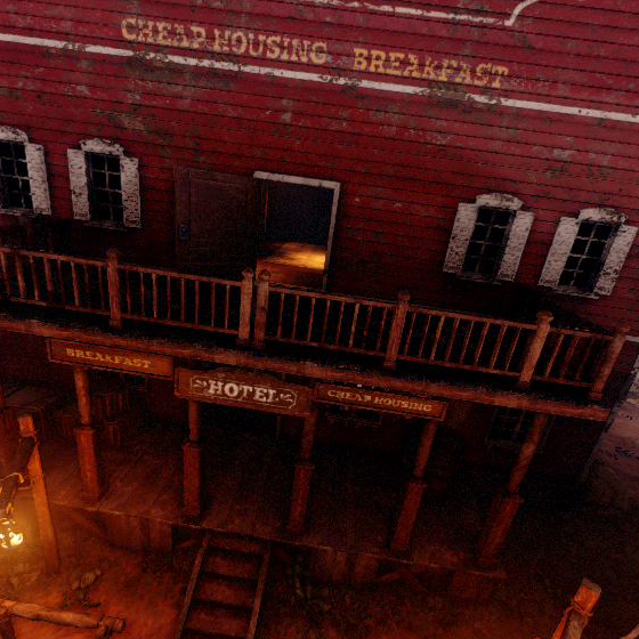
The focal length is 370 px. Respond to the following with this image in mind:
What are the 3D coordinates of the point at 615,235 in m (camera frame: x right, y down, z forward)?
(5.83, -1.63, 7.30)

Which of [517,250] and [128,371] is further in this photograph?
[517,250]

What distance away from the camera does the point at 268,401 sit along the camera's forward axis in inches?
212

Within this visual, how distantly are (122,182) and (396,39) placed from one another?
19.4 feet

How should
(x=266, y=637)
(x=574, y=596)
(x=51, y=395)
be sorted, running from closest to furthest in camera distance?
(x=574, y=596) → (x=266, y=637) → (x=51, y=395)

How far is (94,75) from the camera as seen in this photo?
7.23 meters

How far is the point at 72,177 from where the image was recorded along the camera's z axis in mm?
7778

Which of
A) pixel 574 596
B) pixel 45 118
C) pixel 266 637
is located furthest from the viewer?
pixel 45 118

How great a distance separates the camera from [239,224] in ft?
24.6

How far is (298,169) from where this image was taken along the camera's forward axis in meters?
7.44

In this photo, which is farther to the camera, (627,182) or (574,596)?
(627,182)

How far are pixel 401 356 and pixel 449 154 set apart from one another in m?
4.40

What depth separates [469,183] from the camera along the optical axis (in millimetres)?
7274

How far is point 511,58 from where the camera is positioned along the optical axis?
664cm

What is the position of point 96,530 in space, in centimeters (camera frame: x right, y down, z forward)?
(-446, 422, 709)

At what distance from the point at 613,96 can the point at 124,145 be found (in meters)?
9.20

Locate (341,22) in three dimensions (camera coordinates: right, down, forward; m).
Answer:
(0.39, -5.19, 6.67)

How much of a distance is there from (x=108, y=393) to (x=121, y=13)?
7493 millimetres

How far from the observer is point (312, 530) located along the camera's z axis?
6.91 meters

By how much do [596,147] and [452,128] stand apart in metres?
2.66

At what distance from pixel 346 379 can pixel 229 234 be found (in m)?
4.08

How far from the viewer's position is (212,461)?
8330mm

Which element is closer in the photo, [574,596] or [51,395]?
[574,596]
